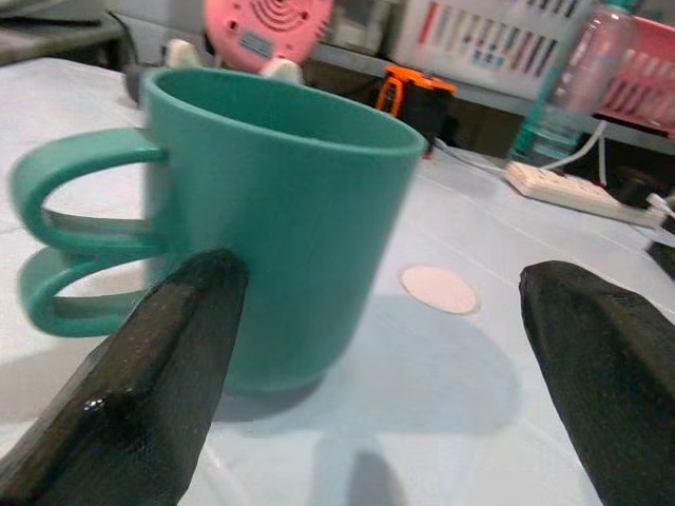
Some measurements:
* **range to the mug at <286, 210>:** 10.1 centimetres
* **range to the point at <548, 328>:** 9.0 centimetres
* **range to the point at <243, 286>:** 9.8 centimetres
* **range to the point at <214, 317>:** 7.7 centimetres
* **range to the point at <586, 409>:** 7.5 centimetres
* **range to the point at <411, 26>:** 54.5 centimetres
